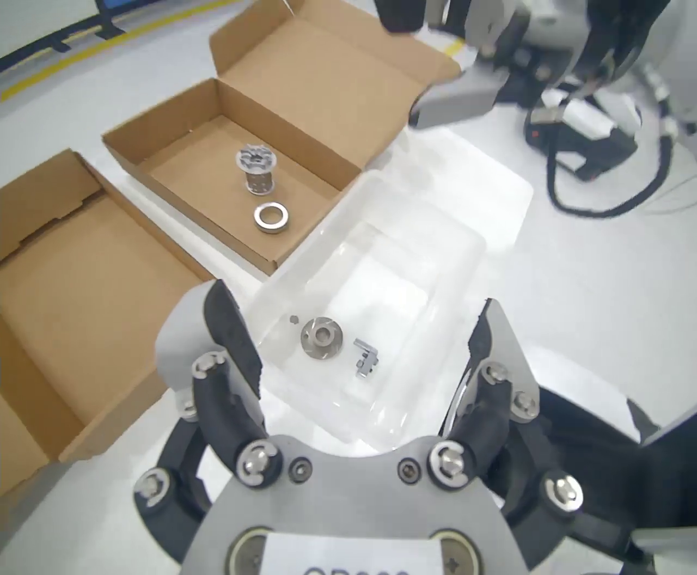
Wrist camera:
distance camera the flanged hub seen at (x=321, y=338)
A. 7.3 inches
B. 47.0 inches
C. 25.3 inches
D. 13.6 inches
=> D. 13.6 inches
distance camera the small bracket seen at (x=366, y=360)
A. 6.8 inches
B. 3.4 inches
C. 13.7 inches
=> C. 13.7 inches
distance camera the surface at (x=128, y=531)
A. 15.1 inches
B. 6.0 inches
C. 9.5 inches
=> C. 9.5 inches
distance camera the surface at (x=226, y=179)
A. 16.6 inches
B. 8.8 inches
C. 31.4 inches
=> A. 16.6 inches
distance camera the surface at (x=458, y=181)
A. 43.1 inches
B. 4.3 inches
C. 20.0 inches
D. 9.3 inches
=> C. 20.0 inches
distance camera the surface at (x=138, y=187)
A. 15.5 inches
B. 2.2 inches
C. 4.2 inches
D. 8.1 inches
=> A. 15.5 inches
